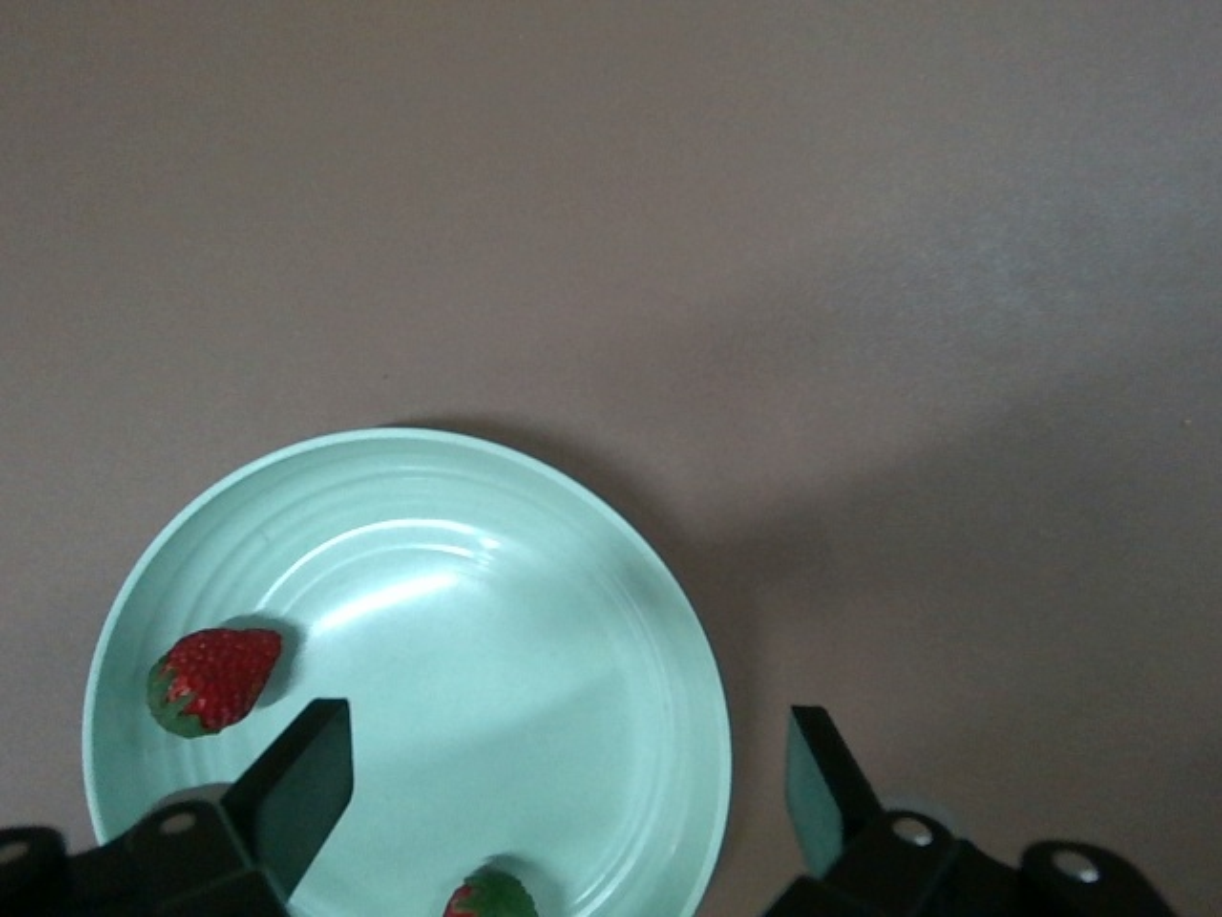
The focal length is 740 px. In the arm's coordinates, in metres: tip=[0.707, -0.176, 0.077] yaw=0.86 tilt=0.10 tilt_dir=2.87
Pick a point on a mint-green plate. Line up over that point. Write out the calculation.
Mint-green plate: pixel (516, 650)
Where the gripper would land: (595, 662)
Error right in the image ≈ -0.026 m
Error up in the image ≈ 0.003 m
Image right, in the arm's axes = (cos(yaw), sin(yaw)) = (cos(0.86), sin(0.86)) = (0.652, 0.758)
Image up, in the arm's axes = (-sin(yaw), cos(yaw)) = (-0.758, 0.652)
Move = error right * image right + error up * image up = -0.026 * (0.652, 0.758) + 0.003 * (-0.758, 0.652) = (-0.019, -0.018) m
Target = tip + move = (0.707, -0.176) + (-0.019, -0.018) = (0.688, -0.194) m
Distance to move = sqrt((-0.019)^2 + (-0.018)^2) = 0.026 m
Lined up before moving (within 0.02 m)? 0.026 >= 0.02, so no
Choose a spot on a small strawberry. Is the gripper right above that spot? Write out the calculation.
Small strawberry: pixel (205, 682)
Where the gripper would land: (595, 662)
Error right in the image ≈ -0.116 m
Error up in the image ≈ 0.000 m
Image right, in the arm's axes = (cos(yaw), sin(yaw)) = (cos(0.86), sin(0.86)) = (0.652, 0.758)
Image up, in the arm's axes = (-sin(yaw), cos(yaw)) = (-0.758, 0.652)
Move = error right * image right + error up * image up = -0.116 * (0.652, 0.758) + 0.000 * (-0.758, 0.652) = (-0.076, -0.088) m
Target = tip + move = (0.707, -0.176) + (-0.076, -0.088) = (0.631, -0.264) m
Distance to move = sqrt((-0.076)^2 + (-0.088)^2) = 0.116 m
Lined up (within 0.02 m)? 0.116 >= 0.02, so no
